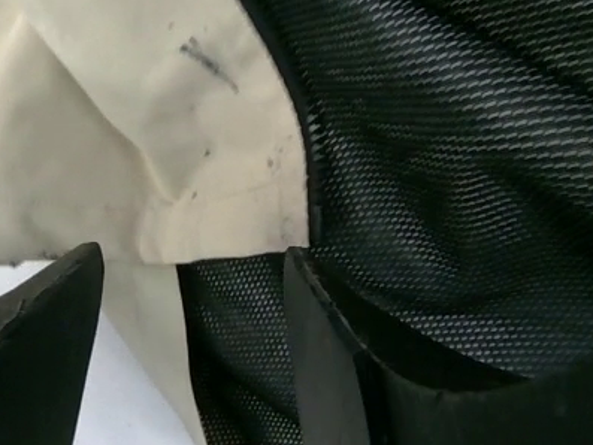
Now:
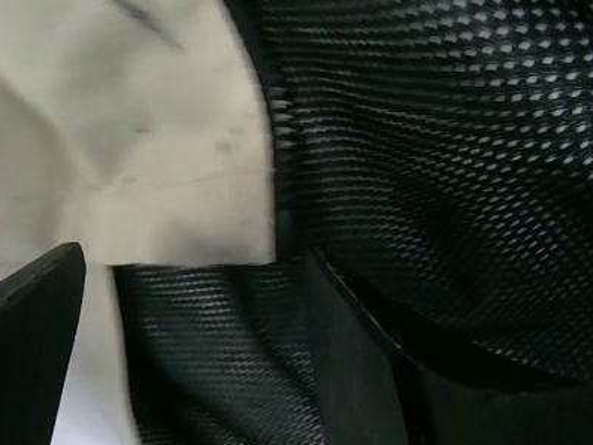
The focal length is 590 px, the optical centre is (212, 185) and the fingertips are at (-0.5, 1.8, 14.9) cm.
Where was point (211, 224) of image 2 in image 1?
[260, 224]
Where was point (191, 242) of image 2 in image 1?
[244, 240]
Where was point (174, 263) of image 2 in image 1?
[228, 259]
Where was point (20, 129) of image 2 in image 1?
[114, 154]
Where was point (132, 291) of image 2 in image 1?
[194, 286]
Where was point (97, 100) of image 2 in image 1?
[174, 131]
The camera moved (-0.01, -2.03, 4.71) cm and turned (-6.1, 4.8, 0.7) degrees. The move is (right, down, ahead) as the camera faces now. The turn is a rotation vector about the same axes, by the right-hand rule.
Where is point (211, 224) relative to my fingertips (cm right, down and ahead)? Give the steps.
Match in image 1: (260, 224)
Lens distortion: small
With the camera's turn undone = (260, 224) rotated by (6.1, -4.8, -0.7) degrees = (210, 161)
Shift in y = 161 - 224 = -63 px
Pixels from centre = 161 - 185 = -24 px
Depth = (focal length * move down - pixels from centre * move ahead) / shift = (590 * (-2.03) - (-24) * 4.71) / (-63) = (-1197.7 - (-113.04)) / (-63) = -1084.66 / (-63) = 17.2 cm
Right of the camera = (x - centre x) * depth / focal length = (211 - 212) * 17.2 / 590 = 0.0 cm
Down from the camera = (y - centre y) * depth / focal length = (224 - 185) * 17.2 / 590 = 1.1 cm
From the fingertips = (right, down, depth) - fingertips = (0.0, 1.1, 17.2) - (-0.5, 1.8, 14.9) = (0.5, -0.7, 2.3) cm
Between the fingers? no
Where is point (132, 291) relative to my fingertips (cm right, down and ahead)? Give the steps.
Match in image 1: (194, 286)
Lens distortion: small
With the camera's turn undone = (194, 286) rotated by (6.1, -4.8, -0.7) degrees = (146, 223)
Shift in y = 223 - 291 = -68 px
Pixels from centre = 223 - 185 = 38 px
Depth = (focal length * move down - pixels from centre * move ahead) / shift = (590 * (-2.03) - 38 * 4.71) / (-68) = (-1197.7 - 178.98) / (-68) = -1376.68 / (-68) = 20.2 cm
Right of the camera = (x - centre x) * depth / focal length = (132 - 212) * 20.2 / 590 = -2.7 cm
Down from the camera = (y - centre y) * depth / focal length = (291 - 185) * 20.2 / 590 = 3.6 cm
From the fingertips = (right, down, depth) - fingertips = (-2.7, 3.6, 20.2) - (-0.5, 1.8, 14.9) = (-2.2, 1.8, 5.3) cm
Between the fingers? no
